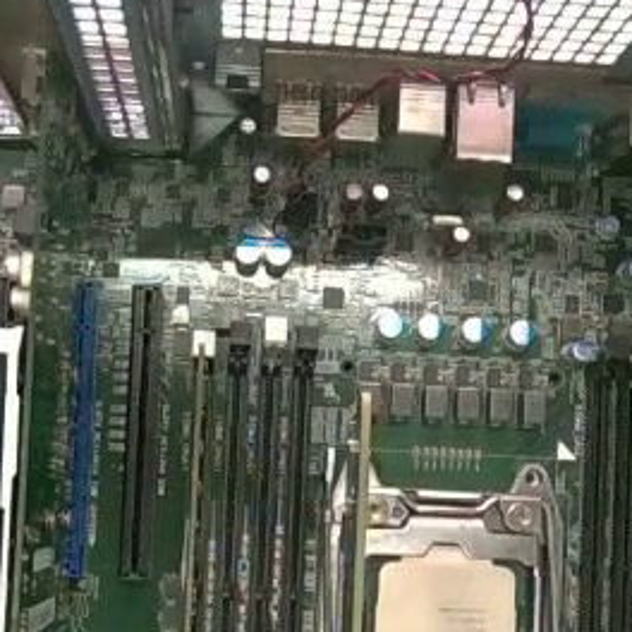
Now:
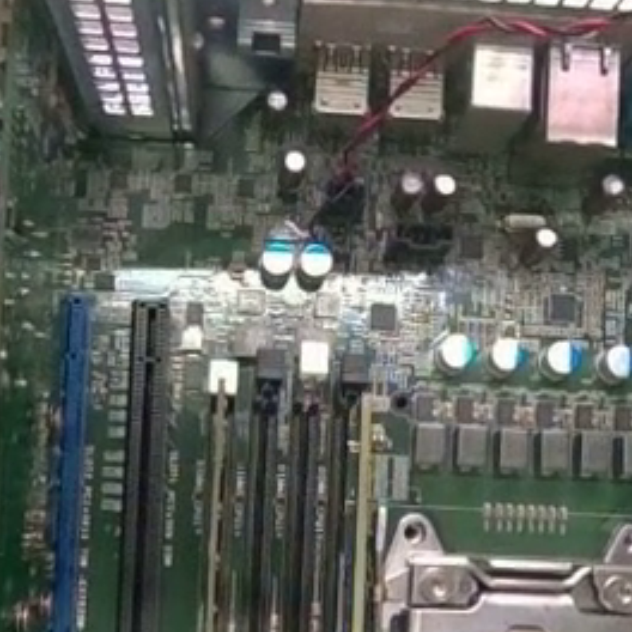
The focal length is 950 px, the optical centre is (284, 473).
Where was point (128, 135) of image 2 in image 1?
[129, 153]
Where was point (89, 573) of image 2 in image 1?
[99, 501]
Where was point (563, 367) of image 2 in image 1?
[475, 337]
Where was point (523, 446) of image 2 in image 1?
[444, 401]
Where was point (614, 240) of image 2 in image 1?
[518, 236]
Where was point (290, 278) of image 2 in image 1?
[259, 267]
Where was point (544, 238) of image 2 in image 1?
[459, 234]
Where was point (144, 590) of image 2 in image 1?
[142, 513]
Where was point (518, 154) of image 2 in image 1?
[441, 168]
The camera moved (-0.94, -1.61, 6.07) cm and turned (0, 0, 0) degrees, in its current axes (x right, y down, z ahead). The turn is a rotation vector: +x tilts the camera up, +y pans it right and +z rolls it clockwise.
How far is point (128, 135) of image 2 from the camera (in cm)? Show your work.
Match in image 1: (129, 153)
Lens distortion: small
Without the rotation = (129, 153) rotated by (0, 0, 0) degrees = (129, 153)
Shift in y = 153 − 135 = 18 px
Pixels from centre = 153 − 473 = -320 px
Depth = (focal length × move down − pixels from centre × move ahead) ÷ shift = (950 × (-1.61) − (-320) × 6.07) ÷ 18 = (-1529.5 − (-1942.4)) ÷ 18 = 412.9 ÷ 18 = 22.9 cm
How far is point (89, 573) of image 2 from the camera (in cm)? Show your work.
Match in image 1: (99, 501)
Lens distortion: small
Without the rotation = (99, 501) rotated by (0, 0, 0) degrees = (99, 501)
Shift in y = 501 − 573 = -72 px
Pixels from centre = 501 − 473 = 28 px
Depth = (focal length × move down − pixels from centre × move ahead) ÷ shift = (950 × (-1.61) − 28 × 6.07) ÷ (-72) = (-1529.5 − 169.96) ÷ (-72) = -1699.46 ÷ (-72) = 23.6 cm
